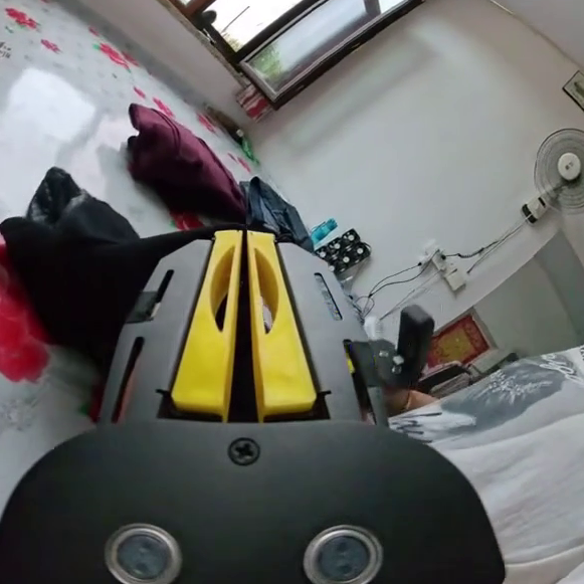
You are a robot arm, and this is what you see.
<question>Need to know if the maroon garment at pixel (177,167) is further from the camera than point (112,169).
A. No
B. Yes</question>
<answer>B. Yes</answer>
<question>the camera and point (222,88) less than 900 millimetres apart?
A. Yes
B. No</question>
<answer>B. No</answer>
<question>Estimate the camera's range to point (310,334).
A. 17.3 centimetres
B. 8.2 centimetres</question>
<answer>B. 8.2 centimetres</answer>
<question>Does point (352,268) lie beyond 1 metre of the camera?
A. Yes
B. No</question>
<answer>A. Yes</answer>
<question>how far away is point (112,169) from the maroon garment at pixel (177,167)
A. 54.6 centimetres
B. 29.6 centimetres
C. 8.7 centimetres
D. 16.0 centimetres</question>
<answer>D. 16.0 centimetres</answer>
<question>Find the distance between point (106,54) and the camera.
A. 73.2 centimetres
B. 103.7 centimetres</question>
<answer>A. 73.2 centimetres</answer>
